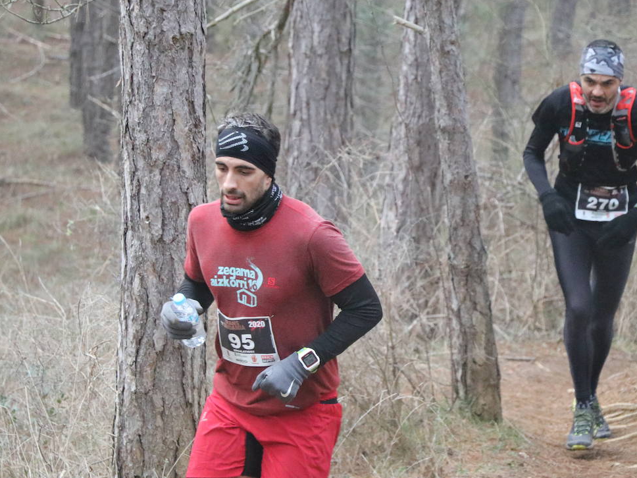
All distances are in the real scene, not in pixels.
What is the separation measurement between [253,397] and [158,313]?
1.10 m

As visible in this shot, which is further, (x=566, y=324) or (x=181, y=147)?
(x=566, y=324)

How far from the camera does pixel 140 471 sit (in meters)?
7.24

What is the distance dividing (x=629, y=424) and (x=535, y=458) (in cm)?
156

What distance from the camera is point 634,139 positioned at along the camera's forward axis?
32.3ft

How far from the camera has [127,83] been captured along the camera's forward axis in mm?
7020

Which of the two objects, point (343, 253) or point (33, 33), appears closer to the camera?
point (343, 253)

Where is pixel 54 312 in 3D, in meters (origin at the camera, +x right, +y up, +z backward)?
(-2.39, -0.66, -15.90)

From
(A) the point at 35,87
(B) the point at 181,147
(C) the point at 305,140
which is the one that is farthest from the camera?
(A) the point at 35,87

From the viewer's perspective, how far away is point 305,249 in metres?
6.00

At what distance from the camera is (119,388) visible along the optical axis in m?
7.30

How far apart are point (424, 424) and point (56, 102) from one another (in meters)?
42.9

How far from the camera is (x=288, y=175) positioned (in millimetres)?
17031

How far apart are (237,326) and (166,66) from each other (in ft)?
4.18

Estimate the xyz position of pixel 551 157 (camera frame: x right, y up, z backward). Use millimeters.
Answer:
(2375, 836, -17847)

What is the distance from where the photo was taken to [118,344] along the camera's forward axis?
731cm

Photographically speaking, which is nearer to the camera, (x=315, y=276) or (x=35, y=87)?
(x=315, y=276)

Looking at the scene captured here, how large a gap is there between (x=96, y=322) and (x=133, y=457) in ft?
11.4

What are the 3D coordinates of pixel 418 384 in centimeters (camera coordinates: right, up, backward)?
(62, -90, -1090)

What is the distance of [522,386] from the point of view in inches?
572

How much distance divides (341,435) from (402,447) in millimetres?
378

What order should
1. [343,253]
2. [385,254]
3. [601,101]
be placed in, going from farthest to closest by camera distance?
1. [385,254]
2. [601,101]
3. [343,253]

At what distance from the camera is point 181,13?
6.95 metres
